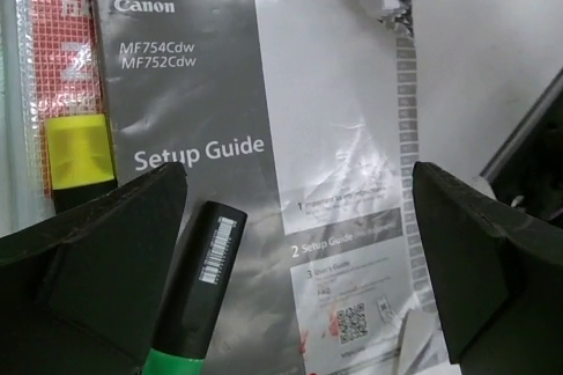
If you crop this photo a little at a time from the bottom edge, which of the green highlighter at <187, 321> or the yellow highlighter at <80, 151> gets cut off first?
the green highlighter
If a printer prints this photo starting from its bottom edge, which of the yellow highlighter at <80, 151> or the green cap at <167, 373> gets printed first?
the green cap
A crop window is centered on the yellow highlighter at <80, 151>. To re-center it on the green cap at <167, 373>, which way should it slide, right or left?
right
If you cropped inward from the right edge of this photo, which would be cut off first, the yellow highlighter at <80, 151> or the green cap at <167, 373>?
the green cap
